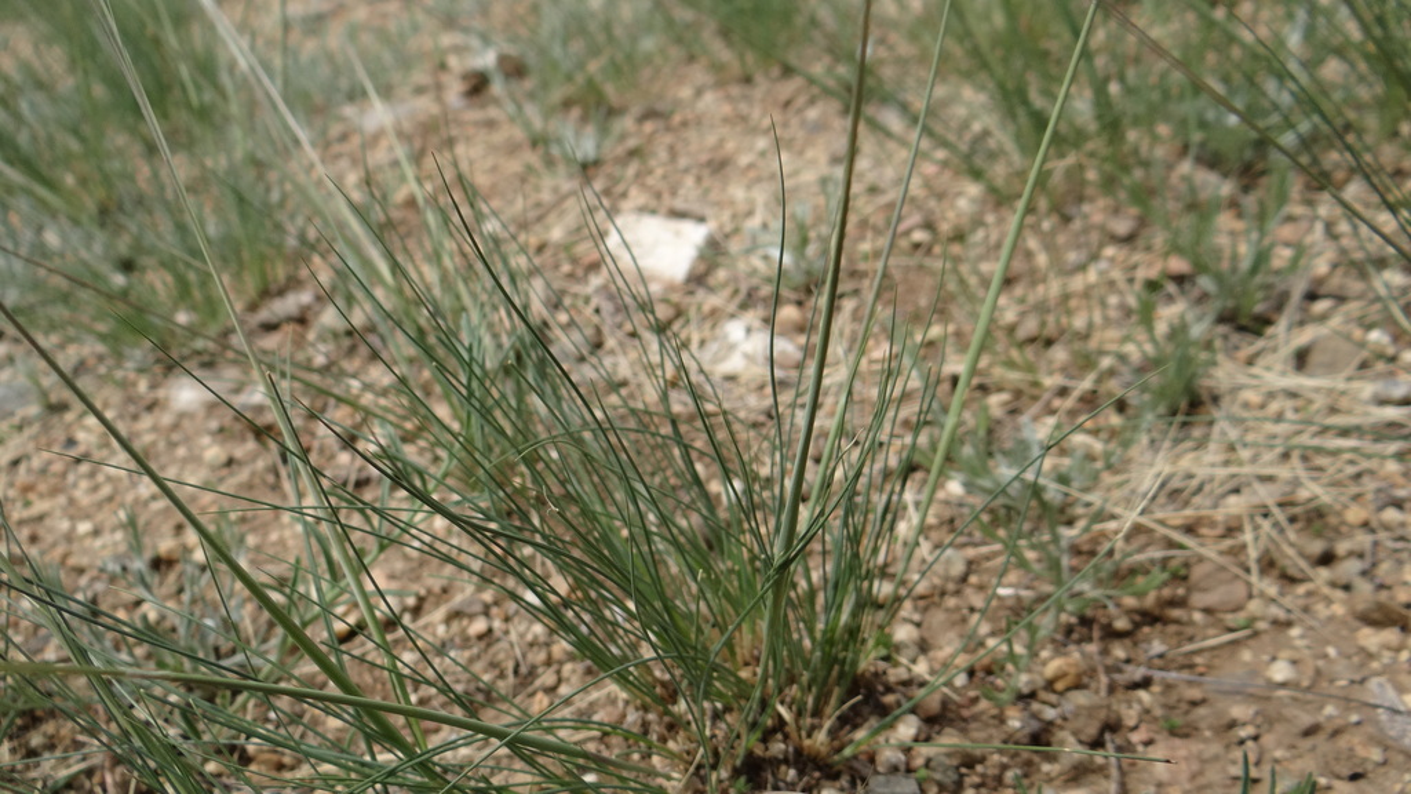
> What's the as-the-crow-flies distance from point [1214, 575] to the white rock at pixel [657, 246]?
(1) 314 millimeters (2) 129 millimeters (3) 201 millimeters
1
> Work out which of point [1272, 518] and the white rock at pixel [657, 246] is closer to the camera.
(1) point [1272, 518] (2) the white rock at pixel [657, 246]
1
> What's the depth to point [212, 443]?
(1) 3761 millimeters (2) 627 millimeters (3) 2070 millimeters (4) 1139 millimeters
2
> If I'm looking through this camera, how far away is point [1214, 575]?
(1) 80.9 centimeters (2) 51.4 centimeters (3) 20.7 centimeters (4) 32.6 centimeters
2
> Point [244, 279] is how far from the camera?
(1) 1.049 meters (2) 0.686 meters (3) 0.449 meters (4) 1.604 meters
2
